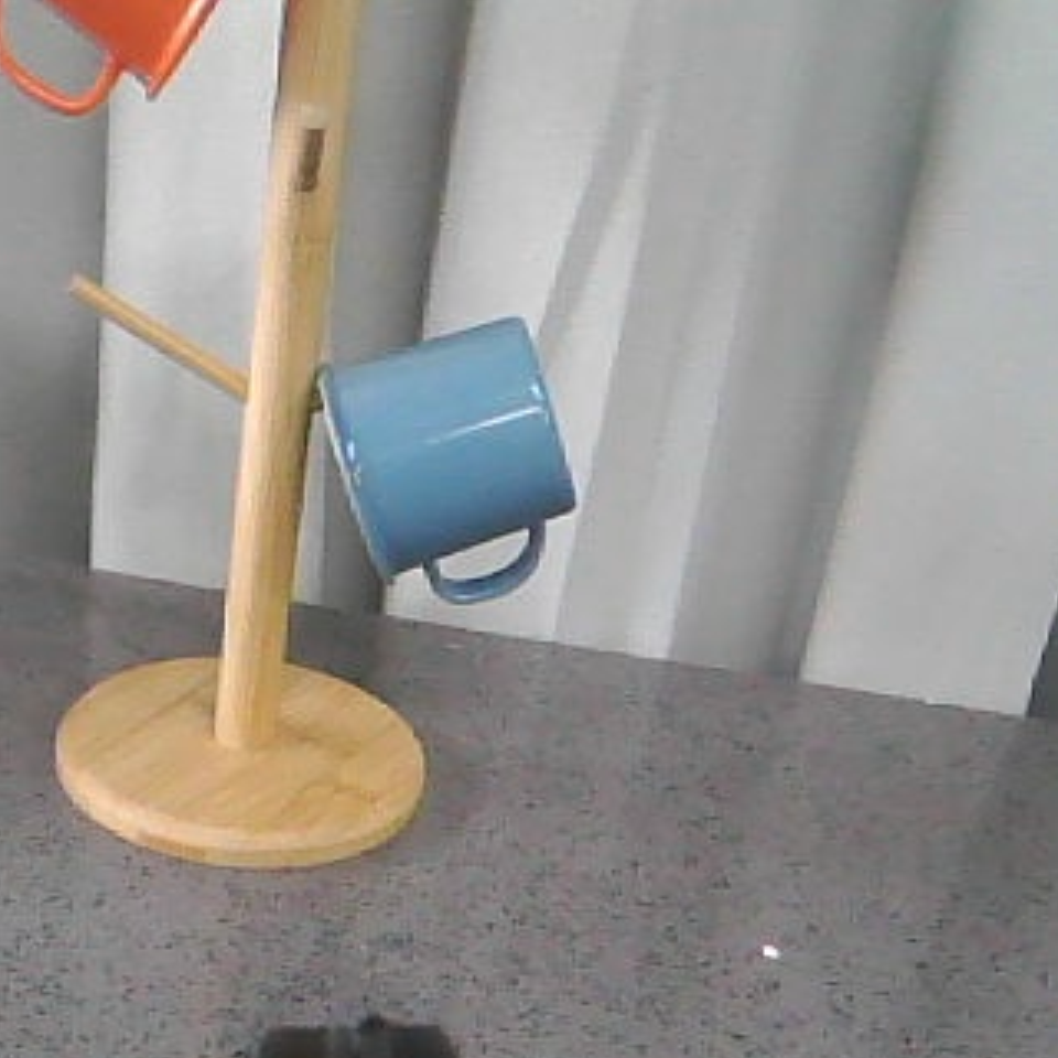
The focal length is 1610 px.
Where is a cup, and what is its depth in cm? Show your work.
Pixel: (444, 428)
Edge pixels: (353, 498), (560, 441)
Size in pixels = sqrt((560 - 353)^2 + (498 - 441)^2) = 215 px
Actual size: about 6.7 cm
Depth = focal length * actual size / size in pixels = 1610 * 6.7 / 215 = 50.2 cm
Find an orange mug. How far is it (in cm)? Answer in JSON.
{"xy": [137, 44], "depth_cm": 45.4}
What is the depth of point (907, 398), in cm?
63.2
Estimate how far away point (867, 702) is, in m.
0.687
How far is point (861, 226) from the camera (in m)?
0.619
